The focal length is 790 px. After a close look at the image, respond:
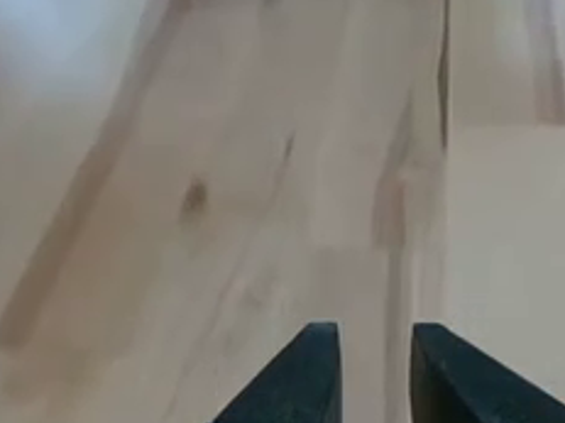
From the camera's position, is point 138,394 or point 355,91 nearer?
point 138,394

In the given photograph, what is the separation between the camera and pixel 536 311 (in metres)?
0.22

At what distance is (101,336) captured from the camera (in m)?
0.23

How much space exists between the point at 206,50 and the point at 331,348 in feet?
0.88

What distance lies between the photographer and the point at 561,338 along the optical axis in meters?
0.21

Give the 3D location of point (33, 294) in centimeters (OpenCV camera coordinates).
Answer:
(-7.8, 2.6, 24.9)

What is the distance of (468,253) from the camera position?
241 mm

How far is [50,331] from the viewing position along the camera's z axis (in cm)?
23.7

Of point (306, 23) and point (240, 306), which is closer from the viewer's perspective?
point (240, 306)

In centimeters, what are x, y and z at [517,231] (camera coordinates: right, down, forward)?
(7.3, 0.6, 24.6)

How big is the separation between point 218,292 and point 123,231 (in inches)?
1.79

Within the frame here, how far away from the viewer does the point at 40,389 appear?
8.72 inches

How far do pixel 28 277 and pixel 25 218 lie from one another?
1.13 inches

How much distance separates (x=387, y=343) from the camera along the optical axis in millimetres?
220

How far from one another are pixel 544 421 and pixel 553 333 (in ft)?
0.49

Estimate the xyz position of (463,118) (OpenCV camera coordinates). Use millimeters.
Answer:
(67, -34, 291)

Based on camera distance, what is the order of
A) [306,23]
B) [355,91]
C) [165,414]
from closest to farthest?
[165,414], [355,91], [306,23]

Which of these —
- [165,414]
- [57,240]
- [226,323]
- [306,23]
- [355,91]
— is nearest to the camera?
[165,414]

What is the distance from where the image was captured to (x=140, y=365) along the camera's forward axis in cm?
22.4

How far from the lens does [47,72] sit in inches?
13.64

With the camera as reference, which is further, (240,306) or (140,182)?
(140,182)

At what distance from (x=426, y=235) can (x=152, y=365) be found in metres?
0.09

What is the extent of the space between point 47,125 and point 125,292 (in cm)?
10.2
